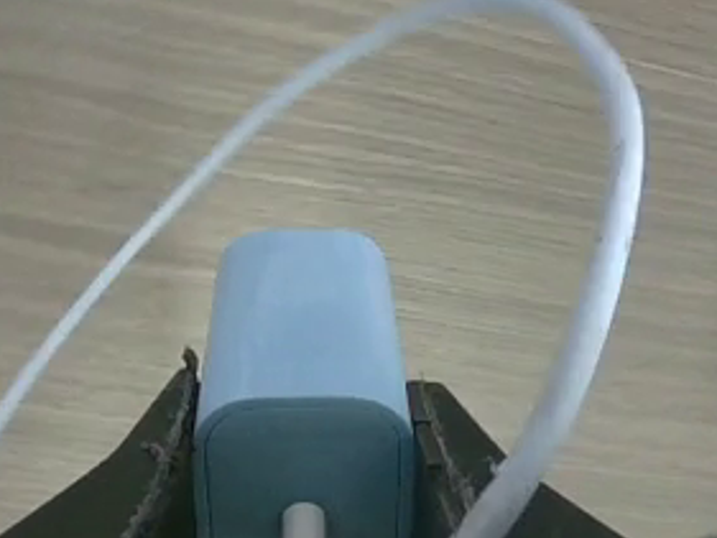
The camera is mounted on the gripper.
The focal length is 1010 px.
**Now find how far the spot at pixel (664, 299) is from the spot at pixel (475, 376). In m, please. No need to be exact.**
0.08 meters

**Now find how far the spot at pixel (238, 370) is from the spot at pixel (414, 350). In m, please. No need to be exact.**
0.24 meters

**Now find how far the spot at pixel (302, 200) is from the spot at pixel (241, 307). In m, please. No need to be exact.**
0.21 meters

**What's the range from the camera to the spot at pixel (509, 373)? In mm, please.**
370 millimeters

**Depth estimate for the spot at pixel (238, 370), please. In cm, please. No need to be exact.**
12 centimeters

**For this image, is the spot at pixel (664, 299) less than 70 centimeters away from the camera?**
yes

